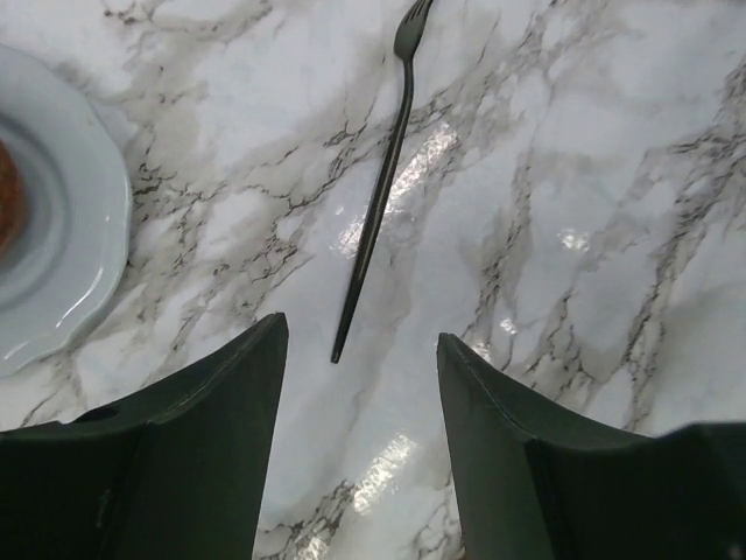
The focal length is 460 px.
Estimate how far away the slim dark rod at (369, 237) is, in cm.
23.7
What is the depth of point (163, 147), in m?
0.222
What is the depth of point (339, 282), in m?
0.235
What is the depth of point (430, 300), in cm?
24.2
